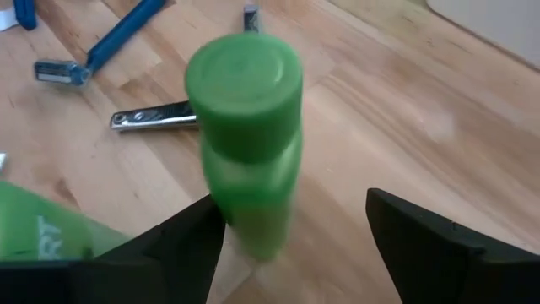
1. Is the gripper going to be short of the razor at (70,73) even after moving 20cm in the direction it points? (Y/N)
N
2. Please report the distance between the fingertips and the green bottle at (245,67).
about 6.8cm
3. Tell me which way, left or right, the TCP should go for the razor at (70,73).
left
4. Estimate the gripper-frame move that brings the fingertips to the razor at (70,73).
left 13.5cm, up 4.3cm and forward 7.4cm
